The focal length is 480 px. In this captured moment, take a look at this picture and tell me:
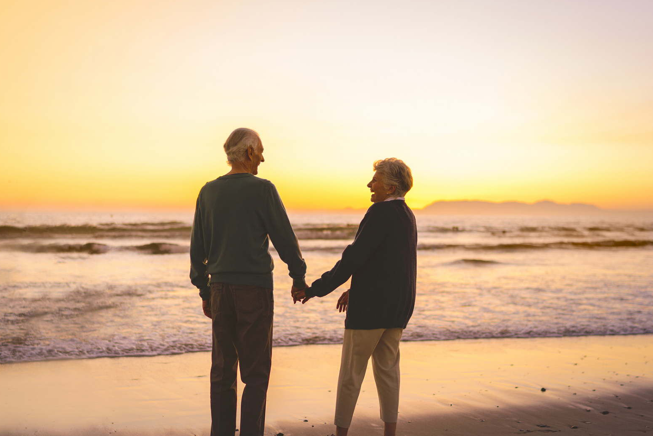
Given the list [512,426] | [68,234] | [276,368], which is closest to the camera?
[512,426]

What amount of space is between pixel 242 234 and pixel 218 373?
88 cm

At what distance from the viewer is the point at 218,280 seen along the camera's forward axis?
114 inches

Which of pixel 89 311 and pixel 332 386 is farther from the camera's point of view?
pixel 89 311

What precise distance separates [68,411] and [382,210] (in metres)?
3.14

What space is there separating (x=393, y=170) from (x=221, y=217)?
1131 millimetres

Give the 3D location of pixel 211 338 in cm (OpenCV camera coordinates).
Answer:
(-159, 166, 670)

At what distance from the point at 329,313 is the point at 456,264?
11346 mm

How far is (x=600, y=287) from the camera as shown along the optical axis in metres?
11.4

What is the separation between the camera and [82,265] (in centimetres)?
1577

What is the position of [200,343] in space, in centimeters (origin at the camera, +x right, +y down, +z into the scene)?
(-164, 164, 630)

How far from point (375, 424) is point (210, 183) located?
7.61 ft

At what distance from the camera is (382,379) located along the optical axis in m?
3.14

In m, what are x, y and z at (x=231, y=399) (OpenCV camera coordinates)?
(-0.59, 1.12, 2.98)

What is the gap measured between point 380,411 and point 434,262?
16.0 meters

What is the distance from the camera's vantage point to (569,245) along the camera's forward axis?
98.0 ft

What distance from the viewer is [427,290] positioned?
11.1m

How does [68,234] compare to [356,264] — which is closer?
[356,264]

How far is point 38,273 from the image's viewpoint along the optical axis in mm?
13521

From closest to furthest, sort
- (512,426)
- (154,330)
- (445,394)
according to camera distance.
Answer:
(512,426) < (445,394) < (154,330)

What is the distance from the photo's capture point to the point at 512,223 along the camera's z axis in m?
68.8

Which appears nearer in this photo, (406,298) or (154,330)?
(406,298)

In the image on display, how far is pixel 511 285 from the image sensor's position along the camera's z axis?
1199cm
